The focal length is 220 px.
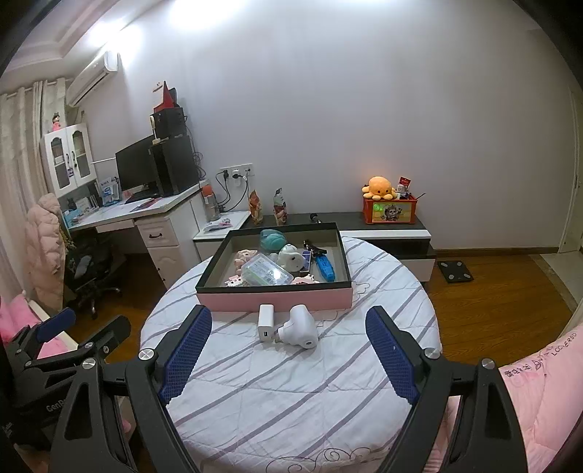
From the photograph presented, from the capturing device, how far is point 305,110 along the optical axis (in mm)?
1222

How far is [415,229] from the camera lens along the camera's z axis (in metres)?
1.201

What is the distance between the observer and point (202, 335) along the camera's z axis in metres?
0.100

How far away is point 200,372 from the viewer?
29.0 cm

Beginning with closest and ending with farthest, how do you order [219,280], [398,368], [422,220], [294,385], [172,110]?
[398,368], [294,385], [219,280], [172,110], [422,220]

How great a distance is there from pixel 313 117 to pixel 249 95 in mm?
451

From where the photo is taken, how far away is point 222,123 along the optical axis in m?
1.332

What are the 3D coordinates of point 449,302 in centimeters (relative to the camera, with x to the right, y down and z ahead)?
(105.2, 34.0, 114.7)

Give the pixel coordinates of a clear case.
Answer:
(268, 271)

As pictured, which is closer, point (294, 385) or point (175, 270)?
point (294, 385)

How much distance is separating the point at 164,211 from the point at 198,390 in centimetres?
112.8

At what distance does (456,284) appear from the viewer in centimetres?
126.0

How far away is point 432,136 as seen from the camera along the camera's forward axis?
1129mm

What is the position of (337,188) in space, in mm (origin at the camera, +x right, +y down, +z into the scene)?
(340, -412, 1454)

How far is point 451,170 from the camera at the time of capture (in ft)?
3.964

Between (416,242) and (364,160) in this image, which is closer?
(416,242)

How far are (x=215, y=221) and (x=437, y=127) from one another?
169.1cm

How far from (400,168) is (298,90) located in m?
0.842
